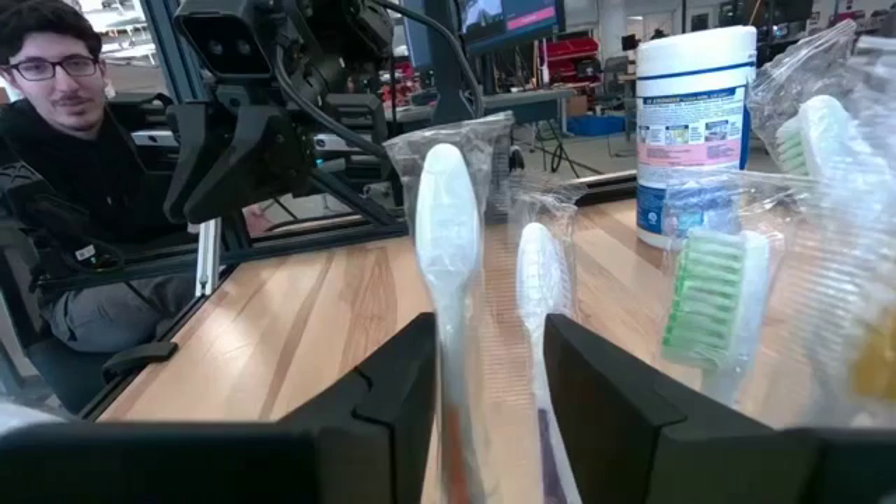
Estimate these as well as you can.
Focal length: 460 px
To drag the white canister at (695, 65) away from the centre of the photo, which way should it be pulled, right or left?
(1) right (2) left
(1)

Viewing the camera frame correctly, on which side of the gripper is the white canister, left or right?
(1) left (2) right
(2)

